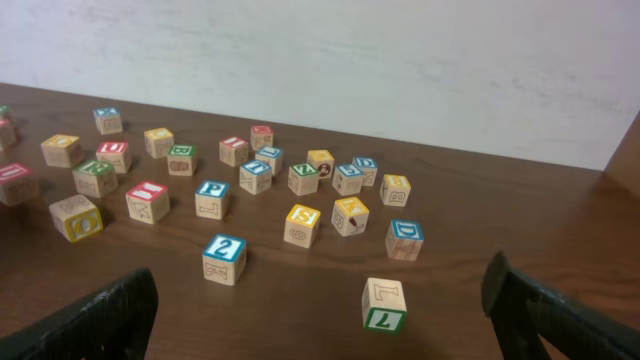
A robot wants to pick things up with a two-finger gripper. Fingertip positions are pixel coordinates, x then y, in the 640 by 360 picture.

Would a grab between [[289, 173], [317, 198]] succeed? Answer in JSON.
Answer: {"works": true}

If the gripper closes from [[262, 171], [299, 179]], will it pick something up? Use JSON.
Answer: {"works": false, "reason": "finger_hits_object"}

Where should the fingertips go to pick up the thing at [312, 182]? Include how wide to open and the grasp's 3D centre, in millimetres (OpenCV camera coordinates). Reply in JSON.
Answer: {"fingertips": [[283, 180], [321, 189]], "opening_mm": 53, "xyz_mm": [-19, 9, 433]}

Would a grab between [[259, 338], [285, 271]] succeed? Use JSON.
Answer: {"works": false, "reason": "misses"}

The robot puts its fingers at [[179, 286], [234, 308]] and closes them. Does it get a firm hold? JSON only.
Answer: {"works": false, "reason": "misses"}

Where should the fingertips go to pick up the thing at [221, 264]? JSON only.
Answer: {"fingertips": [[200, 259], [252, 274]]}

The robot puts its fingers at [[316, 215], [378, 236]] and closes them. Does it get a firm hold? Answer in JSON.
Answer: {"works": true}

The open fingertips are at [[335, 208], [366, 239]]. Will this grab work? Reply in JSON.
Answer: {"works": true}

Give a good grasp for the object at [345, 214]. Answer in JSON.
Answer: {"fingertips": [[322, 217], [373, 230]]}

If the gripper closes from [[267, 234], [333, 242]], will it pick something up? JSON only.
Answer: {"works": true}

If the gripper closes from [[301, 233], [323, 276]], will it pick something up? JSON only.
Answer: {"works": false, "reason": "finger_hits_object"}

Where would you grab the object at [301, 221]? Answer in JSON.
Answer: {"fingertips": [[279, 226], [324, 242]]}

